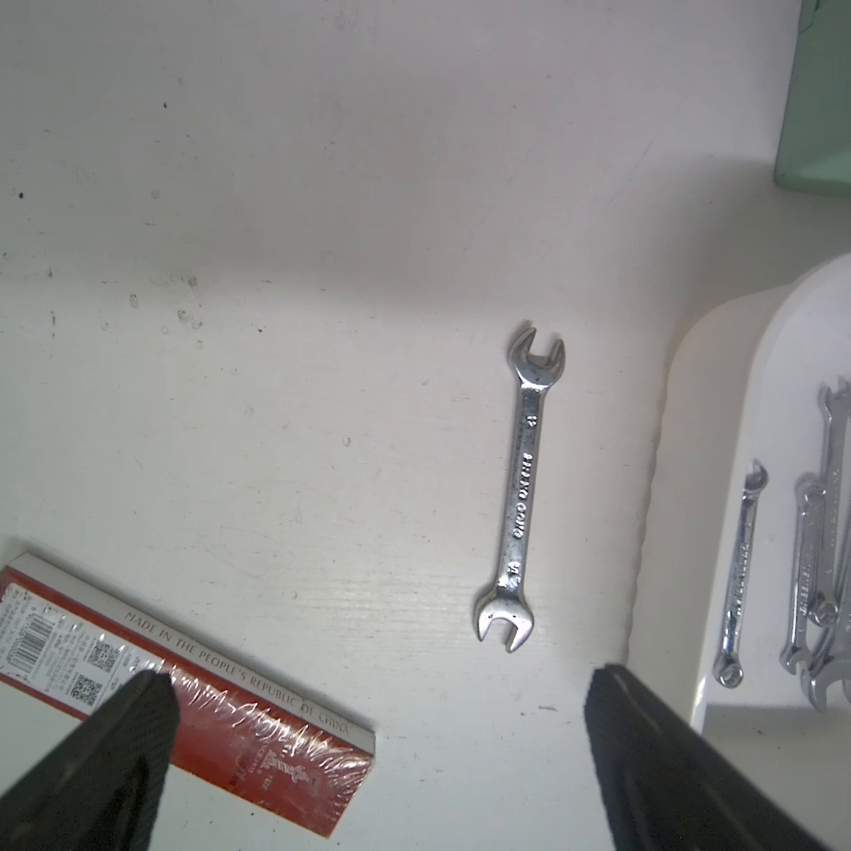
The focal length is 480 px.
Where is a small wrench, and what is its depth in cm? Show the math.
Position in the image: (503, 601)
Endpoints: (504, 619), (535, 358)
Span in pixels = sqrt((535 - 504)**2 + (619 - 358)**2) = 263 px
Actual span ~ 12.3 cm
Depth = focal length * actual span / span in pixels = 480 * 12.3 / 263 = 22.4 cm
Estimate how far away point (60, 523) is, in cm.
22.5
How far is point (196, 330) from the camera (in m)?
0.219
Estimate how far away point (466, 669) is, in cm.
24.8
